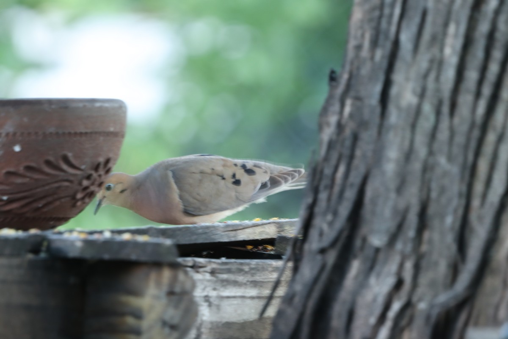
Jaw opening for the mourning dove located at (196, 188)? 0.08 meters.
